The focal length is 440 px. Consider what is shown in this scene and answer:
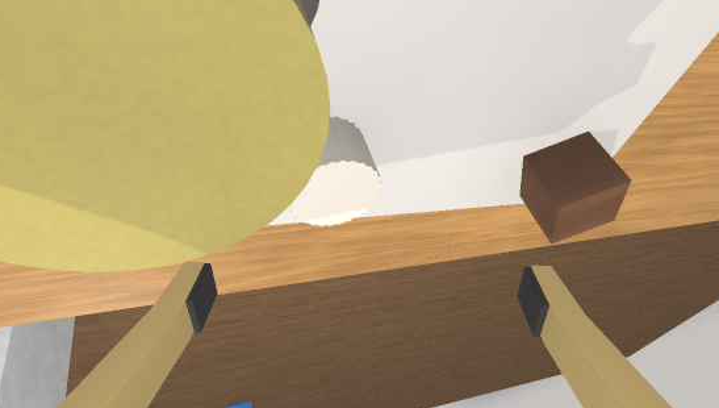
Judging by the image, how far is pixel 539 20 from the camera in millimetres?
141

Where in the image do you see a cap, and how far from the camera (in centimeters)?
[339,179], 13.9 centimeters

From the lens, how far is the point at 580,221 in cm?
18.8

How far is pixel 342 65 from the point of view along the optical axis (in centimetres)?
13.4

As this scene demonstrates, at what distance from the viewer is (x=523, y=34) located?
0.14 m

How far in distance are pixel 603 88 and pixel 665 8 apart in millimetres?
32

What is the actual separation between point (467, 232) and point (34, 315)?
20.5 centimetres

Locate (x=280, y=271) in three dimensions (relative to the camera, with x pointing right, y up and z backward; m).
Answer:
(-0.039, -0.034, -0.215)

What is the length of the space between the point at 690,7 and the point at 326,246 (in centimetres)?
16.6

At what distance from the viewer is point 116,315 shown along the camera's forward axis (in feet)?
5.52

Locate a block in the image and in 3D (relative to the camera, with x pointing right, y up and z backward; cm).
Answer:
[572, 187], at (8.6, 0.6, -17.8)

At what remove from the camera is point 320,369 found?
2.72 meters

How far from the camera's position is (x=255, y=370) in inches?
96.85

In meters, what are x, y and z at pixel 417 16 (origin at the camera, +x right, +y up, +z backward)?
(0.017, 0.053, -0.128)

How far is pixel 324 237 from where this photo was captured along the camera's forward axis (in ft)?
0.67
